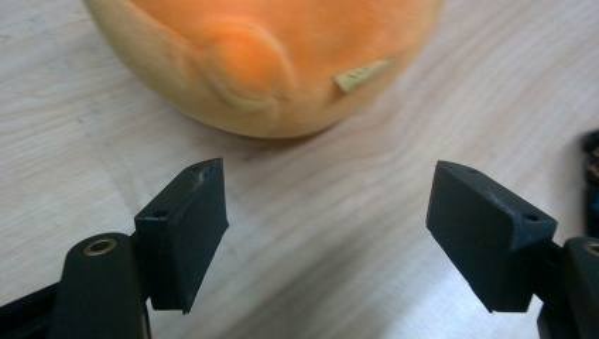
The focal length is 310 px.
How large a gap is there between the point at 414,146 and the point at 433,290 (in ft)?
0.224

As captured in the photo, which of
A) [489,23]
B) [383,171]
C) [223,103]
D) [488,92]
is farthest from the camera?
[489,23]

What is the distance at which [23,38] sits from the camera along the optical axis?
181 mm

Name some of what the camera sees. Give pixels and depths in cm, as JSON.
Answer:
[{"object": "plush toy", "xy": [269, 64], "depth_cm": 9.4}]

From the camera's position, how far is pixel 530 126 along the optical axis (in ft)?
0.529

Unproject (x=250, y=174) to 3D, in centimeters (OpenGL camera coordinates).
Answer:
(-2.3, -0.2, -14.8)

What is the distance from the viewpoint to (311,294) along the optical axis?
0.415 ft

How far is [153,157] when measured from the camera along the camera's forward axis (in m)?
0.151

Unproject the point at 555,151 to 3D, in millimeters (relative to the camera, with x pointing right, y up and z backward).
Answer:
(131, 9, -155)

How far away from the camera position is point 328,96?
0.110 metres

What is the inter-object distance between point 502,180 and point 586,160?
4.7cm

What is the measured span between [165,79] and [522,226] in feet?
0.345

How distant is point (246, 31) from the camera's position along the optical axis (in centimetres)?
9.0

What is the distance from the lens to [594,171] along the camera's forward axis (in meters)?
0.149

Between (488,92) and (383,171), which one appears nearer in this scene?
(383,171)

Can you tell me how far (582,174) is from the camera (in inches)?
5.93

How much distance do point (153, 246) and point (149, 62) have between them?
0.062 m

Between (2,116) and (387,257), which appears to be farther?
(2,116)
